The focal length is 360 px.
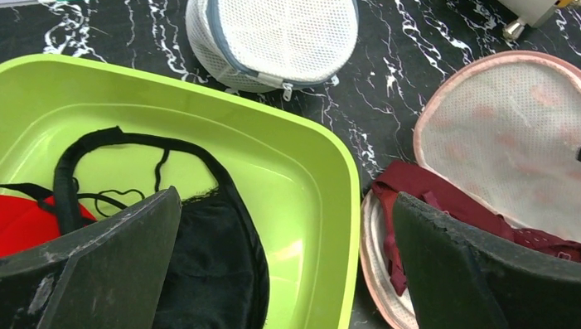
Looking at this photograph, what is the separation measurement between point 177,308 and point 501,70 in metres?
0.38

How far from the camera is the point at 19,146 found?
1.130 ft

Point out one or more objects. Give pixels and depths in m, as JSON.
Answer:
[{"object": "black bra", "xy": [209, 259], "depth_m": 0.320}, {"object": "green tray", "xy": [292, 143], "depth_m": 0.363}]

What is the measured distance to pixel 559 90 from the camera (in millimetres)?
347

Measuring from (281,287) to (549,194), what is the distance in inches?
12.46

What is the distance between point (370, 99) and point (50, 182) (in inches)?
14.54

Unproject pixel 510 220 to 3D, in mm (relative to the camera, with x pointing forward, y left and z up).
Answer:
(422, -260, -66)

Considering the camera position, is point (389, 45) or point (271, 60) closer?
point (271, 60)

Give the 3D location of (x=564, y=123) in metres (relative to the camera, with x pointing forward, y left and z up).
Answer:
(0.349, -0.271, 0.040)

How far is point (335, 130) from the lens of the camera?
431mm

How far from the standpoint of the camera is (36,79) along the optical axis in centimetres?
32.7

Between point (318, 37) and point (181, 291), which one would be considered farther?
point (318, 37)

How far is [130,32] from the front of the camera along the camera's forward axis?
43.9cm

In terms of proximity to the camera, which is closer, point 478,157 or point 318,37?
point 318,37

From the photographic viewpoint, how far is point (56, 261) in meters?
0.07

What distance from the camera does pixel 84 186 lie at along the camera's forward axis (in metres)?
0.35

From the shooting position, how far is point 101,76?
332 mm

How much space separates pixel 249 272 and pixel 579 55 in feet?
1.98
